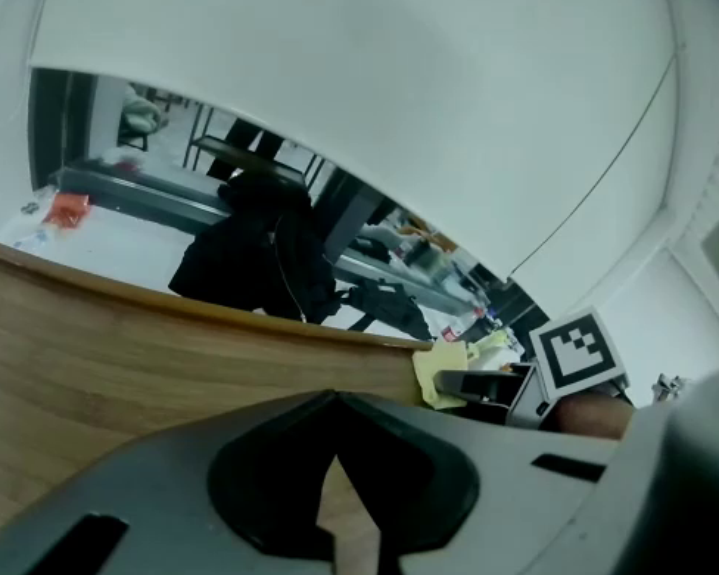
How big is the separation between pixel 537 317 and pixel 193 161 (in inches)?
112.46

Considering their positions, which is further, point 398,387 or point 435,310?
point 435,310

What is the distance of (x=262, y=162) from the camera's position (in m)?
1.11

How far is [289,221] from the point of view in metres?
0.55

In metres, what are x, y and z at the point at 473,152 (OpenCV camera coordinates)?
(0.297, -0.337, 0.492)

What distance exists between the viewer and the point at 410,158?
1.539 feet

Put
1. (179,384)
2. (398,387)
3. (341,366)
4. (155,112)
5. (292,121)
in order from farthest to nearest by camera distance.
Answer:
1. (155,112)
2. (292,121)
3. (398,387)
4. (341,366)
5. (179,384)

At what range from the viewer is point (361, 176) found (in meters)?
0.47

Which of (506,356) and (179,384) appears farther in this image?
(506,356)

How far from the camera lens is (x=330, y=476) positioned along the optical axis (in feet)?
0.44

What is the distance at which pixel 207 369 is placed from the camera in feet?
0.43

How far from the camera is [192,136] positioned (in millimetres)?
772

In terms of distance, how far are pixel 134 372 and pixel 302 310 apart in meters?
0.46

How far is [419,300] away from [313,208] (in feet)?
2.23

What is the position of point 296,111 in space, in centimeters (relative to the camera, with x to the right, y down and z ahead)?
(-10.7, -32.9, 33.8)

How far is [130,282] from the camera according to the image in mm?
329

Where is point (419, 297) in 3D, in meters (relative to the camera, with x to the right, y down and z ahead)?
(0.302, 0.048, 1.121)

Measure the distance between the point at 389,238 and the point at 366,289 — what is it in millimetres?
645

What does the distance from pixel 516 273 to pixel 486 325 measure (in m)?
0.29

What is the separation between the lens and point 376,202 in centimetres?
57.8

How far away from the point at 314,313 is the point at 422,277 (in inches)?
36.14

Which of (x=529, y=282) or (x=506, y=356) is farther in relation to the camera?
(x=529, y=282)

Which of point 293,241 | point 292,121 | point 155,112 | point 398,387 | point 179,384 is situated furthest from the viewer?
point 155,112
